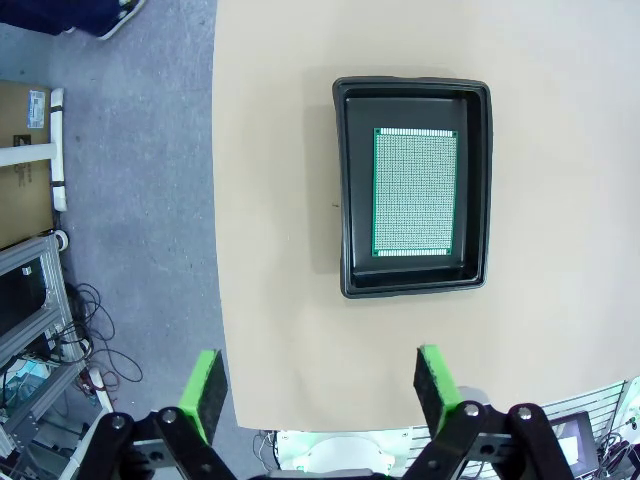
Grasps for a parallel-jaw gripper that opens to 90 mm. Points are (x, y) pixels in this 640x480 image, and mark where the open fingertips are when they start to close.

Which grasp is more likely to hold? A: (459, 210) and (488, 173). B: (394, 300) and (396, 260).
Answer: B

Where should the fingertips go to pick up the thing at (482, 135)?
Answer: [[445, 196], [500, 175]]

